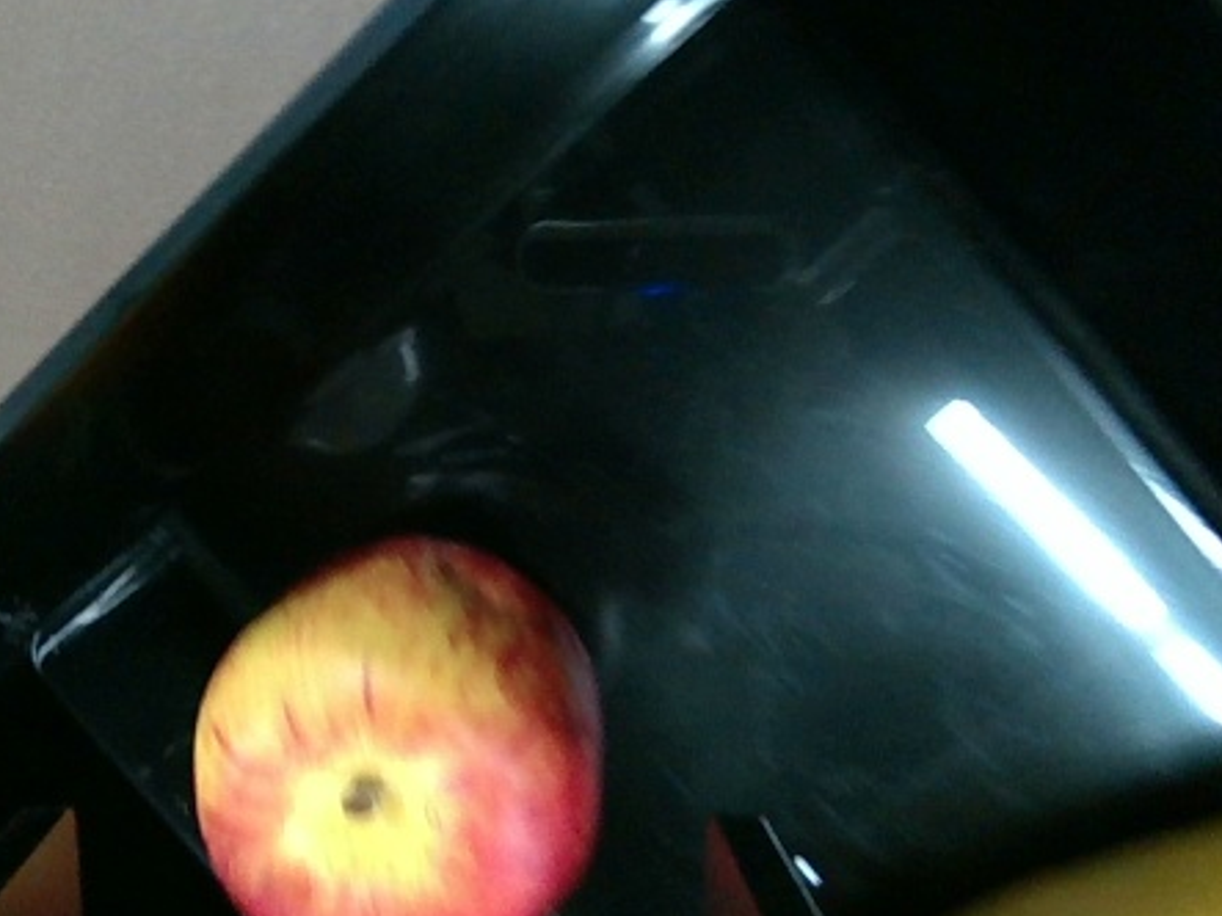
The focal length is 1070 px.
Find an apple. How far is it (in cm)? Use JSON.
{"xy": [398, 746], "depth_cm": 15.8}
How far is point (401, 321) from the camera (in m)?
0.217
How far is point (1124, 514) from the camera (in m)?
0.198
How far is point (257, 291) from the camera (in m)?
0.155
